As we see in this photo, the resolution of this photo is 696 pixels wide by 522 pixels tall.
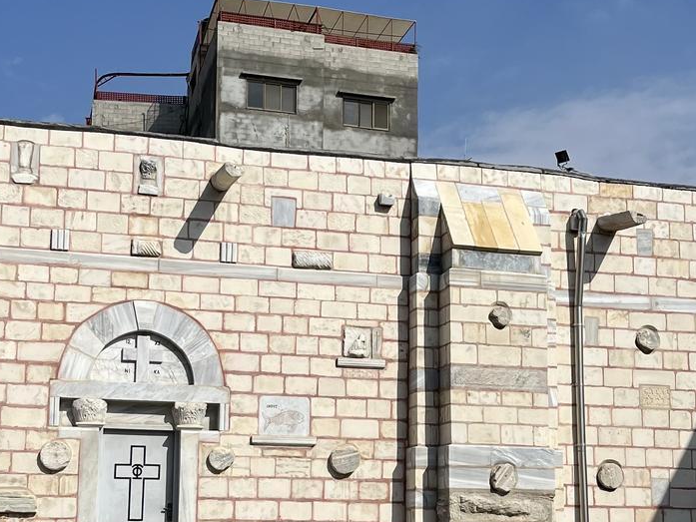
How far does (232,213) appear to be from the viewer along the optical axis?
12.8 meters

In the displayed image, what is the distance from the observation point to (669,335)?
14.0 m

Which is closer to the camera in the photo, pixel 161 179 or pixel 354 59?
pixel 161 179

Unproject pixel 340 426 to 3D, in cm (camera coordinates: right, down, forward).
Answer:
(-8, 165, 1265)

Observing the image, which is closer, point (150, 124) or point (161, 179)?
point (161, 179)

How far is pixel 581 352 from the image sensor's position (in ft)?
44.1

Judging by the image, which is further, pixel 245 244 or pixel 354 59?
pixel 354 59

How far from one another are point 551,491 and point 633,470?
4.37 feet

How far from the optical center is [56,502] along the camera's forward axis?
11.7 metres

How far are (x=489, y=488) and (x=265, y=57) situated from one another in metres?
15.5

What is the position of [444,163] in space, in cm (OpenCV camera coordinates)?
(104, -105, 1365)

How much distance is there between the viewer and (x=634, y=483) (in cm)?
1345

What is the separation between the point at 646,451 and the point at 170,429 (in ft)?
16.8

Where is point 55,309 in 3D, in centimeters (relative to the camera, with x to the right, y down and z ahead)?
(-276, 46, 1205)

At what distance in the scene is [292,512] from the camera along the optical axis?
12.3m

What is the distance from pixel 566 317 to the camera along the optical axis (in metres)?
13.6

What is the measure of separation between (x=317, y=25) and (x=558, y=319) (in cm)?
1513

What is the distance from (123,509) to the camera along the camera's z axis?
472 inches

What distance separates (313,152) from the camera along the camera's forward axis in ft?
43.0

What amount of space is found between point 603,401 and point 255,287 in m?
3.95

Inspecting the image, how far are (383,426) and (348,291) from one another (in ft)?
4.64
